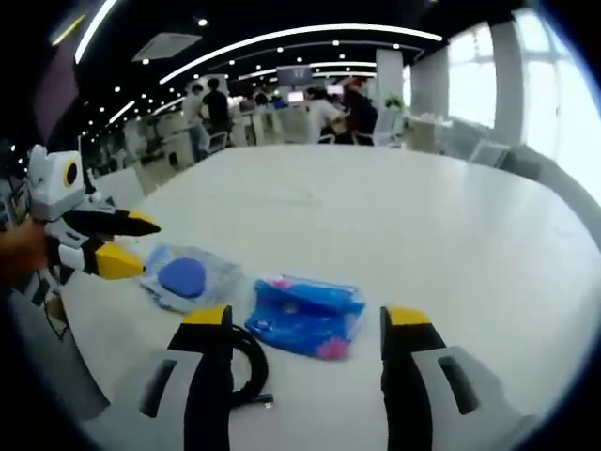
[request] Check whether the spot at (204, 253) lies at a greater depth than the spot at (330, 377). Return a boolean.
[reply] true
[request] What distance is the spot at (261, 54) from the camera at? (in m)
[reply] 3.68 m from the camera.
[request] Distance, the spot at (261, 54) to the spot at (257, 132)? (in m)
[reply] Around 2.56 m, point to point.
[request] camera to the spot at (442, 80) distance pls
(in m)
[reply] Looks like 2.65 m.
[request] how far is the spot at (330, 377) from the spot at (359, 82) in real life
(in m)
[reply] 5.89 m or so.
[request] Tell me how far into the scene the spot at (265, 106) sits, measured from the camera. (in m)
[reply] The camera is 3.50 m from the spot at (265, 106).
